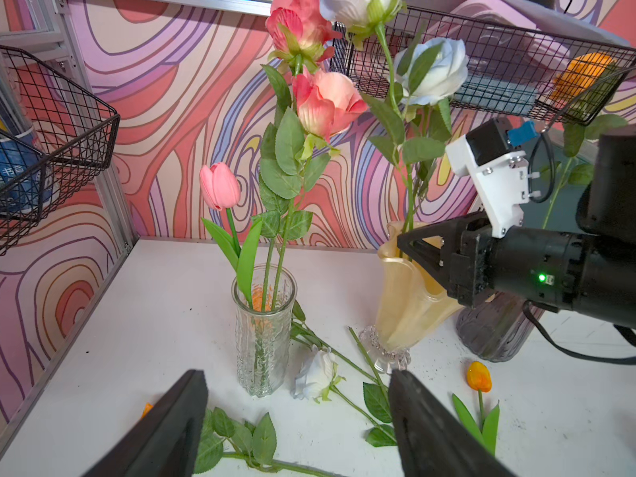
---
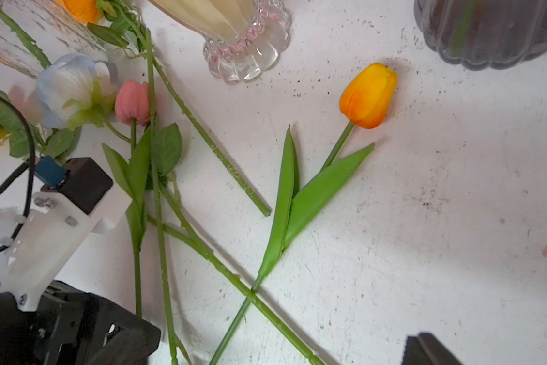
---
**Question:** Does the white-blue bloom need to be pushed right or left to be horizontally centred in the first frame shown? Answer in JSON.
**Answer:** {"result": "left"}

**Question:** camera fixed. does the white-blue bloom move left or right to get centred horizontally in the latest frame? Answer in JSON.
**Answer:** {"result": "right"}

